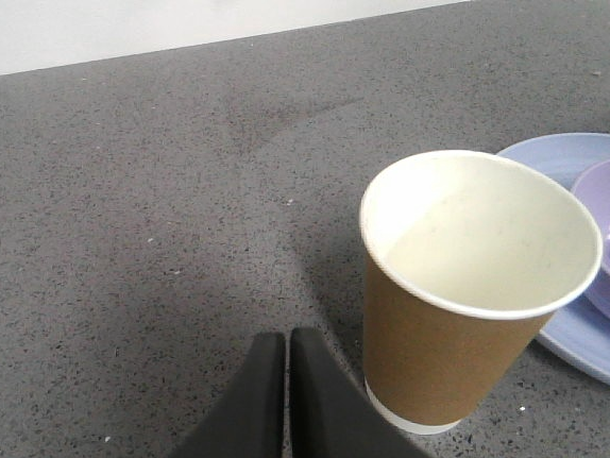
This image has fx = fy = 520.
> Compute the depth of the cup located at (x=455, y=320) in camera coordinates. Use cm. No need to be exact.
18 centimetres
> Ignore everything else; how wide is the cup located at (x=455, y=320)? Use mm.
82 millimetres
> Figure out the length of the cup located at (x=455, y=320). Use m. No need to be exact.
0.12 metres
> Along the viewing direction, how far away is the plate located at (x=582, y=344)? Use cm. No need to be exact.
30 centimetres
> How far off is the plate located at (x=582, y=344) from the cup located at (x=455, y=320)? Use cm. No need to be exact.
17 centimetres
